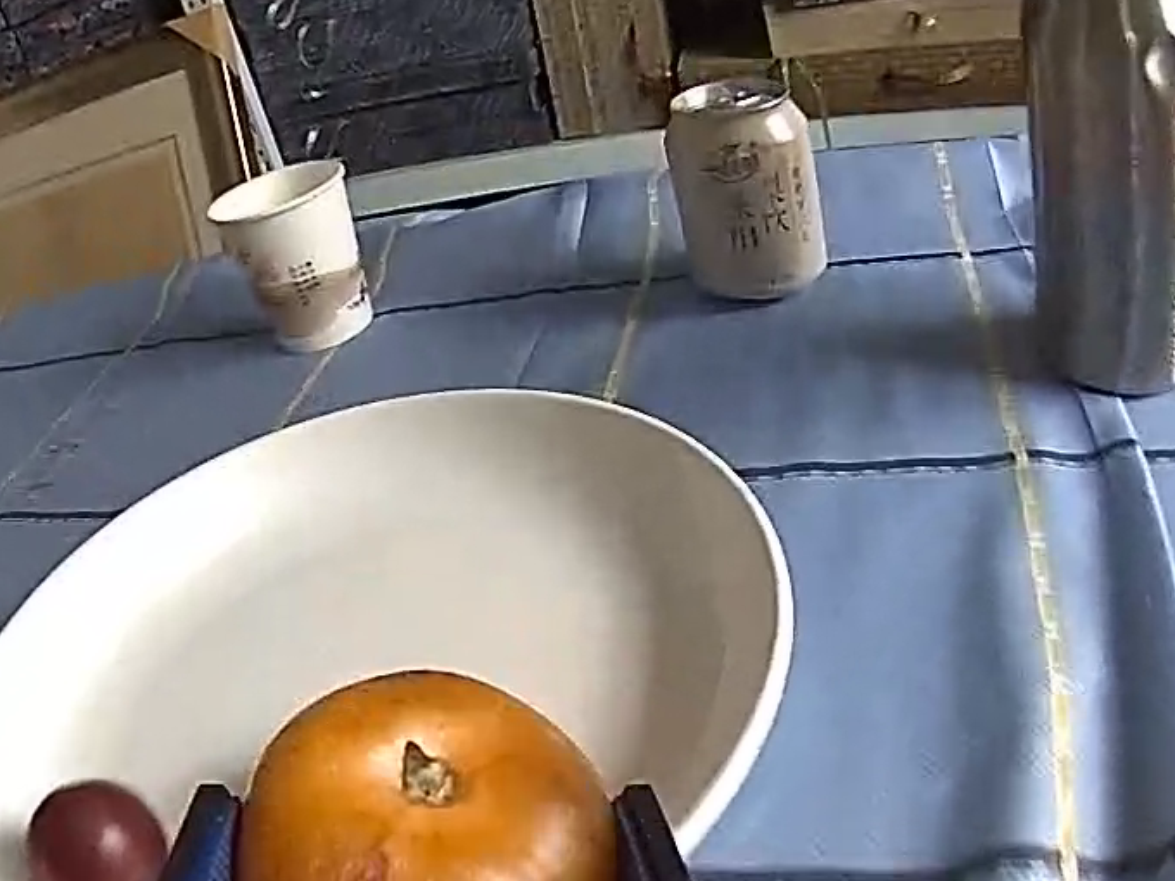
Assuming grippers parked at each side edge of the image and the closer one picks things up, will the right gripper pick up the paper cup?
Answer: No.
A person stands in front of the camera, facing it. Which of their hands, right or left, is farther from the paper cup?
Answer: Left.
